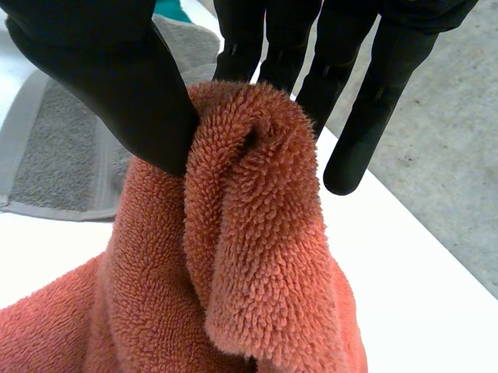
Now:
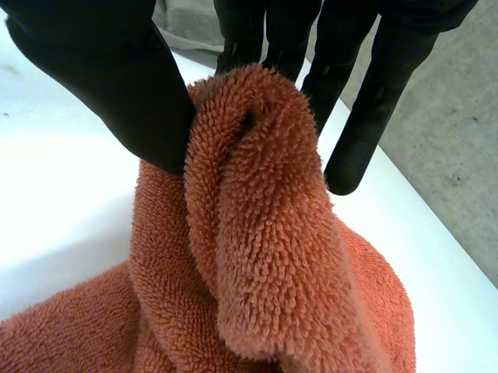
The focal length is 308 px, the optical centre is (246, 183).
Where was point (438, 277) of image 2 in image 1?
[397, 254]
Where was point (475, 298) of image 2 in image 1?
[434, 269]
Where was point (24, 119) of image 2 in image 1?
out of view
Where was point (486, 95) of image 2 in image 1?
[424, 78]
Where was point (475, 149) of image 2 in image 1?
[420, 130]
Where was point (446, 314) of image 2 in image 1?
[405, 287]
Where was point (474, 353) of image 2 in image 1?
[431, 319]
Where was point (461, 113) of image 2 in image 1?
[404, 98]
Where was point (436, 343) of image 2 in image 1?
[394, 314]
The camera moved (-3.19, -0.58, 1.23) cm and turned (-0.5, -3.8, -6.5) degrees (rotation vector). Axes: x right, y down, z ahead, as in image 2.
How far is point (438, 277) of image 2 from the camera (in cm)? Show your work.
Match in image 1: (397, 254)
Lens distortion: small
With the camera's turn undone = (397, 254) rotated by (0.5, 3.8, 6.5) degrees = (413, 272)
Shift in x = 413 − 438 = -25 px
Pixels from centre = 413 − 246 = 167 px
Depth = (focal length × move right − pixels from centre × move ahead) / shift = (308 × (-3.19) − 167 × 1.23) / (-25) = (-982.52 − 205.41) / (-25) = -1187.93 / (-25) = 47.5 cm
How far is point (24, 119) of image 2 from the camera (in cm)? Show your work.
Match in image 1: out of view, so can't triangulate
Depth ≈ 23.8 cm
